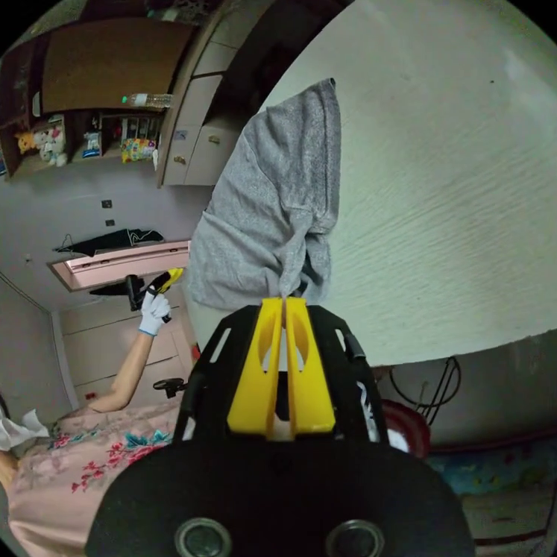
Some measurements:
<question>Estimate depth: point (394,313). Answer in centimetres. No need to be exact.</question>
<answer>Roughly 18 centimetres.</answer>
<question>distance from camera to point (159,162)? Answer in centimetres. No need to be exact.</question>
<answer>88 centimetres.</answer>
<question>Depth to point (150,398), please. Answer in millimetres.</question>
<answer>Point (150,398) sits about 2422 millimetres away.</answer>
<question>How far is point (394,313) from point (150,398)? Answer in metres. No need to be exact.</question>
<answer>I get 3.41 metres.</answer>
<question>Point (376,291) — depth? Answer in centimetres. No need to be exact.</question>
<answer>Somewhere near 19 centimetres.</answer>
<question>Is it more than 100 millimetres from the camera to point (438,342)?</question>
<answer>Yes</answer>
